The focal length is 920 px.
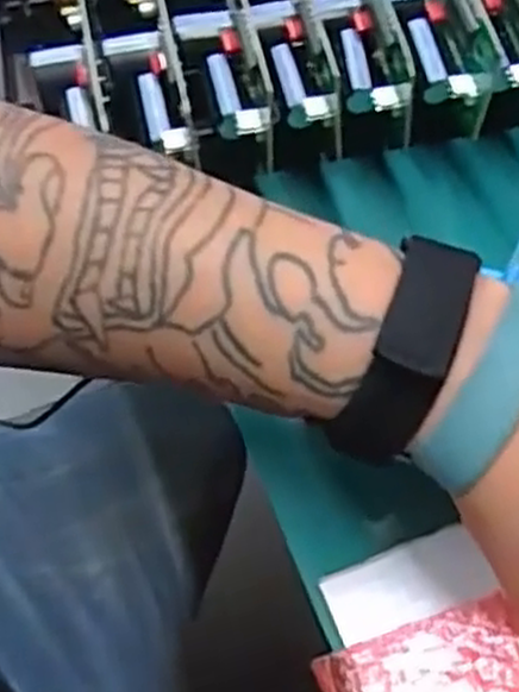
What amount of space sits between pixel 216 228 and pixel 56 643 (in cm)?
31.7

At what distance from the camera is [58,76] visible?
0.398m

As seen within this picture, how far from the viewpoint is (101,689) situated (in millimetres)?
501

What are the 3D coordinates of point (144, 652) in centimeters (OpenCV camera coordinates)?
(-6.4, 17.4, 55.1)

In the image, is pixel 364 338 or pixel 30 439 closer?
pixel 364 338

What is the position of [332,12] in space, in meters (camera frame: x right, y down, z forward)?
(0.034, -0.155, 0.417)

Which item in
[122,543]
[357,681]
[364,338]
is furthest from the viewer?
[122,543]

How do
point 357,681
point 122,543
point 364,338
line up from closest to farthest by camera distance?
point 364,338, point 357,681, point 122,543

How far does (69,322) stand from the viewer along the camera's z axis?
0.890 feet

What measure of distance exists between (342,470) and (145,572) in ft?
0.903

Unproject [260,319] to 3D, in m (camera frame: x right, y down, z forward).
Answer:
(0.001, -0.008, 0.264)

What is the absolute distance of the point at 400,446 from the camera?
27.3cm

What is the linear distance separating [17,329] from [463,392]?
0.129 meters

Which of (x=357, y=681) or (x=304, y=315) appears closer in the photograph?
(x=304, y=315)

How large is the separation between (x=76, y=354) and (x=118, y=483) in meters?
0.364

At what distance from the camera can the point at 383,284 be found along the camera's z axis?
0.859 feet

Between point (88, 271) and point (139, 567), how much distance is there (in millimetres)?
369

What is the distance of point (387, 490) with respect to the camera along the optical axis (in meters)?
0.353

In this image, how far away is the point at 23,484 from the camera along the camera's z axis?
1.940ft

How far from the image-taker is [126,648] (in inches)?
21.30

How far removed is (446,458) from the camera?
0.263 metres

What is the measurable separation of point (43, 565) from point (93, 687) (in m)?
0.082

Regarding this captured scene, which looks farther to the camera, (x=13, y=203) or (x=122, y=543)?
(x=122, y=543)
